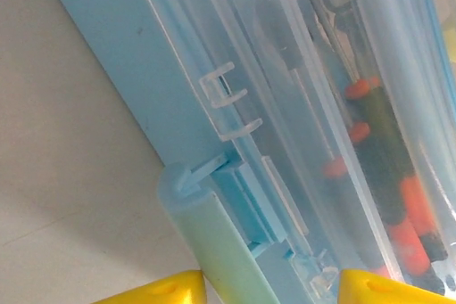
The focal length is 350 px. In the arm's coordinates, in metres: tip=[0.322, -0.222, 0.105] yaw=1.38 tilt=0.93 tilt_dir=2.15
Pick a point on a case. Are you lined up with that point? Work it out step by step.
Case: at (318, 91)
Going straight down, the gripper lands at: (272, 287)
Gap right in the picture ~ 0.015 m
Gap up in the picture ~ 0.056 m
Picture right, in the arm's axes = (cos(yaw), sin(yaw)) = (cos(1.38), sin(1.38)) = (0.190, 0.982)
Picture up, in the arm's axes = (-sin(yaw), cos(yaw)) = (-0.982, 0.190)
Move = gap right * picture right + gap up * picture up = 0.015 * (0.190, 0.982) + 0.056 * (-0.982, 0.190) = (-0.052, 0.025) m
New position = tip + move = (0.322, -0.222) + (-0.052, 0.025) = (0.270, -0.197) m
Length of the move = sqrt((-0.052)**2 + 0.025**2) = 0.058 m
Lined up (within 0.02 m)? 0.058 >= 0.02, so no
